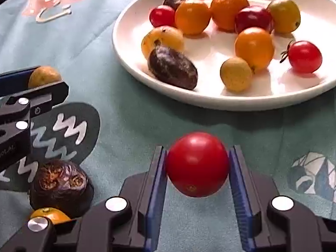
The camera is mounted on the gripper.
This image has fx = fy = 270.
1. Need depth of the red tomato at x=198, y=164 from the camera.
Roughly 0.108 m
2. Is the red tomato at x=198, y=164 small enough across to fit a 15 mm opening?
Nope
